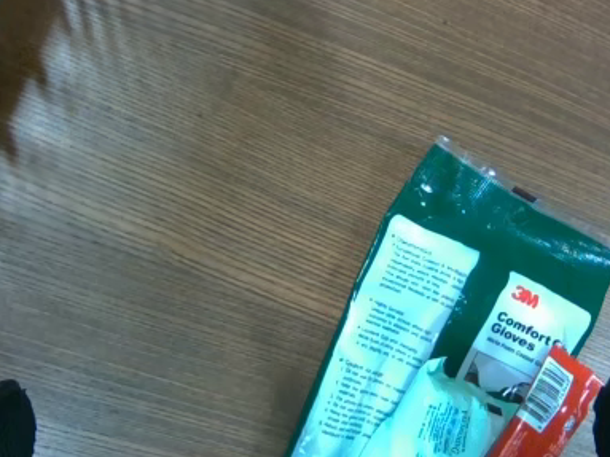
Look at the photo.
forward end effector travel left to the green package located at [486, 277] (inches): 6
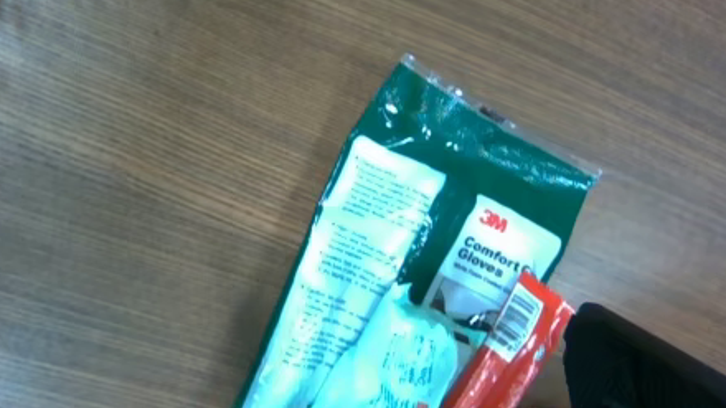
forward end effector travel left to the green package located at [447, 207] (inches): 6
